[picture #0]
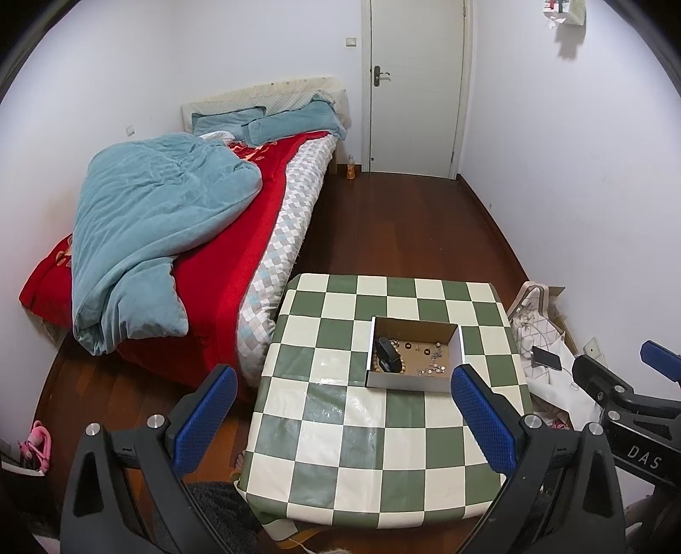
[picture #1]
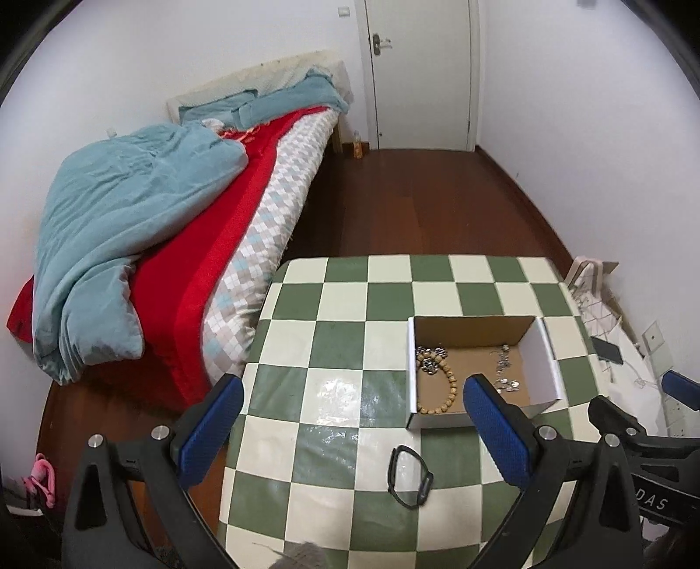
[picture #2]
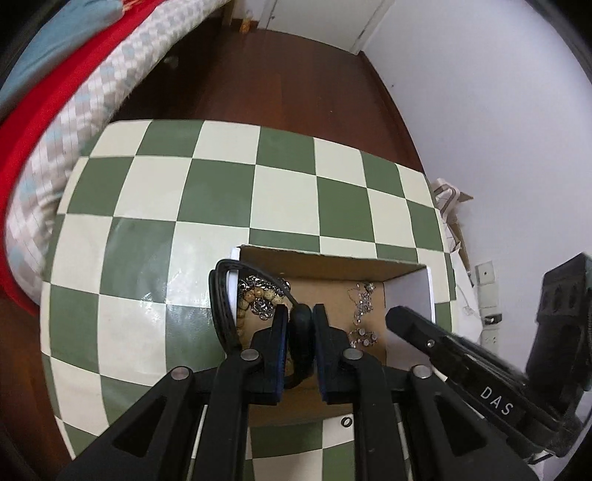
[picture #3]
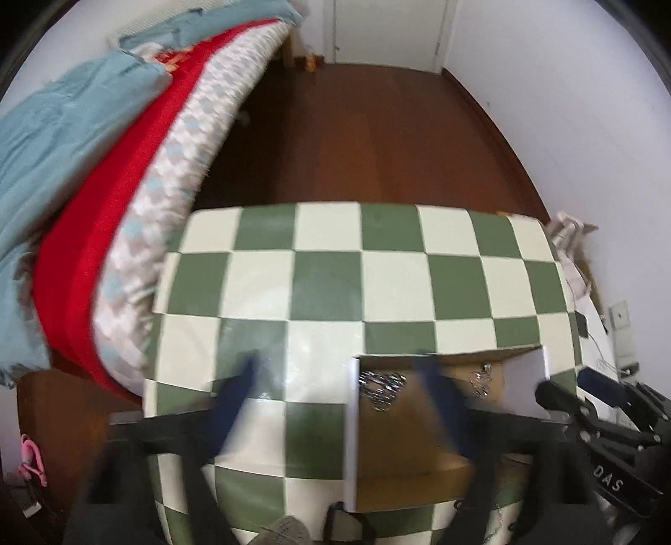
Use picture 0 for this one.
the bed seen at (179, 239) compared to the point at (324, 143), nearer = The bed seen at (179, 239).
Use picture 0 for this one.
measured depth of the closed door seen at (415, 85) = 161cm.
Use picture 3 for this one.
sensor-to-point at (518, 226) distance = 30cm.
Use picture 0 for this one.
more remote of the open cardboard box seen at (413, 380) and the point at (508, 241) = The point at (508, 241).
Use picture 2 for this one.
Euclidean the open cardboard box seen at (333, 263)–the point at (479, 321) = 76cm.
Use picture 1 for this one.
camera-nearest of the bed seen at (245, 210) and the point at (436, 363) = The point at (436, 363).
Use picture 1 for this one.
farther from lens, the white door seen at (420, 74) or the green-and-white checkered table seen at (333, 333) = The white door.
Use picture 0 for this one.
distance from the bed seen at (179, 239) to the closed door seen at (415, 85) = 212cm.
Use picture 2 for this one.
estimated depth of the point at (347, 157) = 29cm.
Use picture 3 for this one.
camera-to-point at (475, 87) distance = 109cm.
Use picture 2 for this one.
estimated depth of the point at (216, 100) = 78cm.
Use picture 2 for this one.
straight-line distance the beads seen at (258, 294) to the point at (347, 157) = 22cm.
